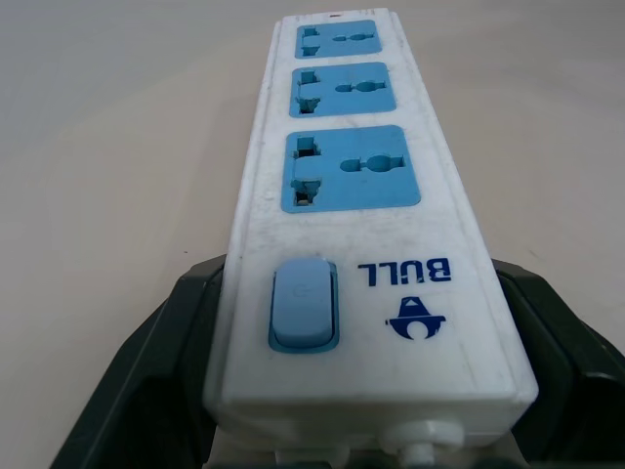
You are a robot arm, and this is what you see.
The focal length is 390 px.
1. I wonder if the point at column 426, row 427 is further away from the camera than the point at column 266, row 236. Return JSON.
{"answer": false}
2. quick q: the point at column 403, row 277 under 0.2 m from the cam? Return JSON.
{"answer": true}
3. Report the depth value at the point at column 451, row 186. Use metres. Return JSON.
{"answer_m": 0.087}
4. From where this photo was taken, how far away is the point at column 256, row 125 in metres? Return JSON.
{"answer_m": 0.114}
5. What's the camera's distance to the point at column 200, row 181 in metres? Return JSON.
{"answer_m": 0.155}
6. Distance of the point at column 225, row 389 from the lens in metres? Return JSON.
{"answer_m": 0.062}
7. Using depth, how far is the point at column 256, row 125 from the point at column 200, row 181 in metres? Return JSON.
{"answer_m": 0.051}
